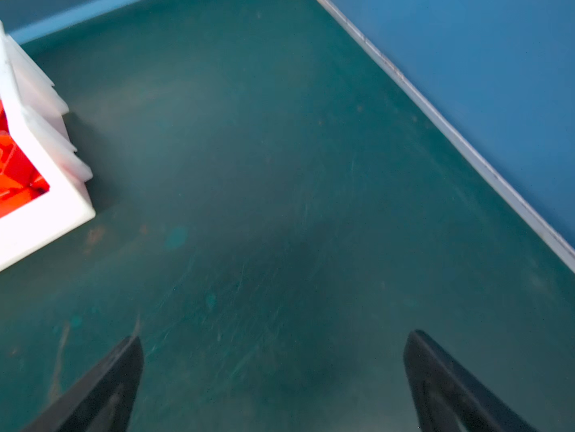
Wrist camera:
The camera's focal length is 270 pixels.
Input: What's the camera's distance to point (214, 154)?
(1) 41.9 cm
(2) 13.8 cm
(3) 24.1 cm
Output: 3
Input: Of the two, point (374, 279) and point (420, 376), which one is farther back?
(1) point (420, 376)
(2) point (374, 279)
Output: 2
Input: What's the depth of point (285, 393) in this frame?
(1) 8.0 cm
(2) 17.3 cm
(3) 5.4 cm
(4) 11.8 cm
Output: 2
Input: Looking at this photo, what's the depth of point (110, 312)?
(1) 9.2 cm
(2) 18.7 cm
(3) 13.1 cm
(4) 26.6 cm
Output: 2
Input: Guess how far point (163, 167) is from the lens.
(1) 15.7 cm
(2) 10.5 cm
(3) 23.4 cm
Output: 3
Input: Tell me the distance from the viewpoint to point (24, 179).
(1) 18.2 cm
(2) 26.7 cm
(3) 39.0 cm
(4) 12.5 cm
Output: 1
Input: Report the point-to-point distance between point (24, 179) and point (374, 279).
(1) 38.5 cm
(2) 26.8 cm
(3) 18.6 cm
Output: 2
